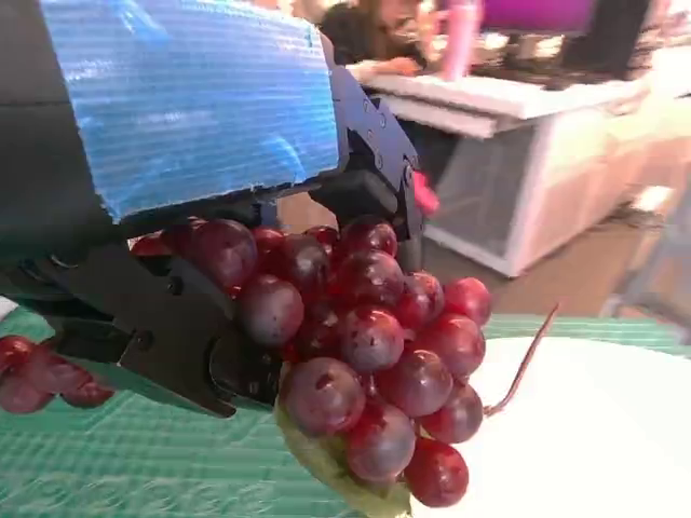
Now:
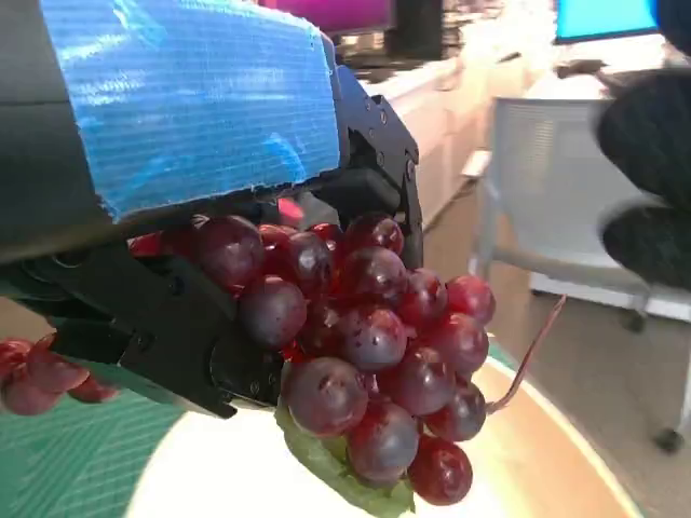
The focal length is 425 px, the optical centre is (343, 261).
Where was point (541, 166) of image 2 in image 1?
out of view
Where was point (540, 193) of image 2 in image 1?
out of view
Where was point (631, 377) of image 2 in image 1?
out of view
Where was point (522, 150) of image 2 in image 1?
out of view
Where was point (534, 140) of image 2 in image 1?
out of view
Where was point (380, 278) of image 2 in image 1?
moved
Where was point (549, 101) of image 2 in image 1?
out of view
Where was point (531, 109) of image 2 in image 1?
out of view
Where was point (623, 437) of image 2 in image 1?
out of view
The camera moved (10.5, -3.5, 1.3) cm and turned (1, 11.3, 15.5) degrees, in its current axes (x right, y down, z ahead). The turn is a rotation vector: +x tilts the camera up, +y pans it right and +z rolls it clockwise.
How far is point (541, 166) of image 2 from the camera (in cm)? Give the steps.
In image 1: out of view, so can't triangulate
Depth ≈ 85.1 cm
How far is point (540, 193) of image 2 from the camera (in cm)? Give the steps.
In image 1: out of view, so can't triangulate
Depth ≈ 88.8 cm
